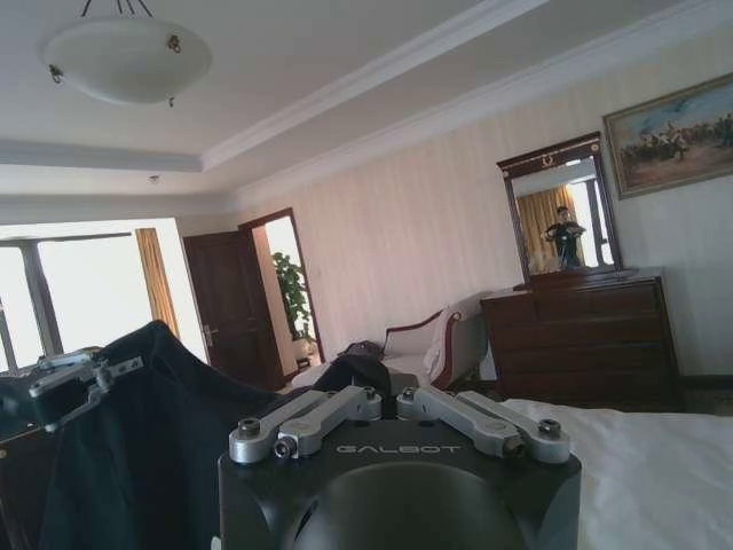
further back: the spot at [678, 435] or the spot at [270, 350]	The spot at [270, 350]
the spot at [299, 89] depth	10.1 feet
further back: the spot at [558, 401] or the spot at [108, 243]	The spot at [108, 243]
